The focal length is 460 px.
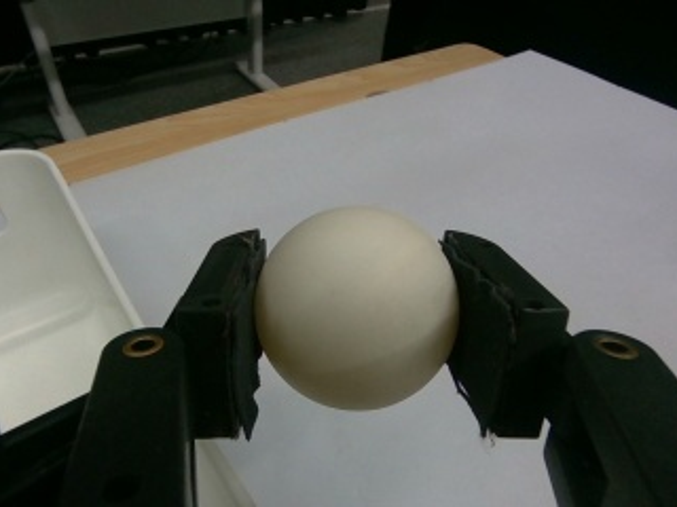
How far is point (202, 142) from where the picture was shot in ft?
1.421

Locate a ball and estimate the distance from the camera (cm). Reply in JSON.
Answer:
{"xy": [358, 307], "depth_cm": 7.9}

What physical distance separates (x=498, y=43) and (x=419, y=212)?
102.8 centimetres

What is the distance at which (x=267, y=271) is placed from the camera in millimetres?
89

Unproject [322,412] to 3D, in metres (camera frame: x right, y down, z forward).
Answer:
(-0.008, 0.081, 0.232)

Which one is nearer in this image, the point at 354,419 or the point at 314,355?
the point at 314,355

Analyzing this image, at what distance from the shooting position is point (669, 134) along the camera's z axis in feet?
1.635

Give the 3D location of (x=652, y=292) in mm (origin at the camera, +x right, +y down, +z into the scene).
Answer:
(214, 27, 326)

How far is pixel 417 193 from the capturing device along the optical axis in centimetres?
37.8

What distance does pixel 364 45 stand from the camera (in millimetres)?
2285

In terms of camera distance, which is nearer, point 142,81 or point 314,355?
point 314,355

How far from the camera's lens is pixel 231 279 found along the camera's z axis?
0.082m

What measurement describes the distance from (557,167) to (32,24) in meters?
1.537

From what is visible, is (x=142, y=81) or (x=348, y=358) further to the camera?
(x=142, y=81)

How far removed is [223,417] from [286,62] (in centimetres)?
218.8

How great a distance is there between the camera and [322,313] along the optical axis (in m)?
0.081

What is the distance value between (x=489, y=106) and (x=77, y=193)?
16.27 inches

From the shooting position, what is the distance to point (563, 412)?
0.073m
